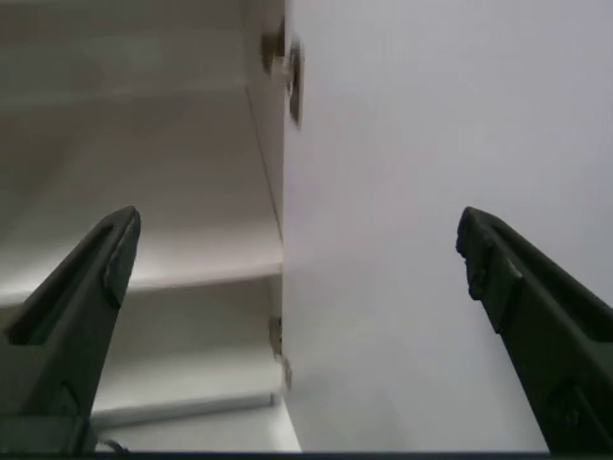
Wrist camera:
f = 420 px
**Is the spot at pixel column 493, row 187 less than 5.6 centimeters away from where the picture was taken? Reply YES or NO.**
NO.

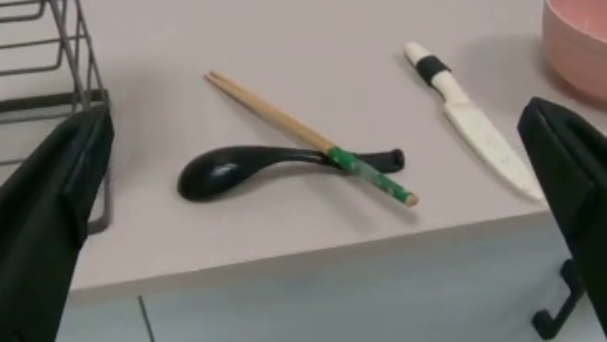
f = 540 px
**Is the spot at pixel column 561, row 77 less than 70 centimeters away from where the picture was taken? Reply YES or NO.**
YES.

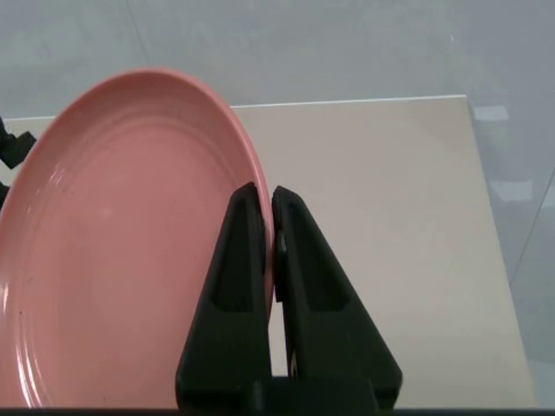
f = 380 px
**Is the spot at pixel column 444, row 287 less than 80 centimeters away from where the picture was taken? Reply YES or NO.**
YES.

